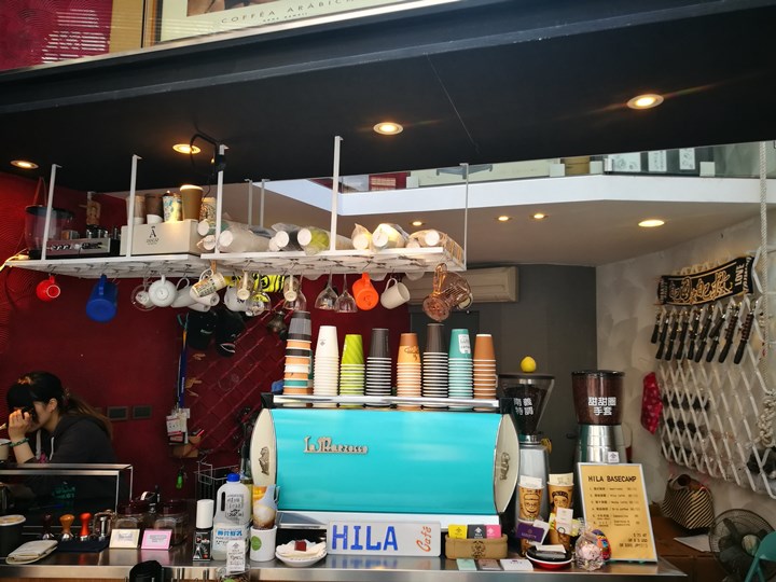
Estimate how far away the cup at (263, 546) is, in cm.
194.5
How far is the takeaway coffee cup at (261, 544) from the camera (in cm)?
194.5
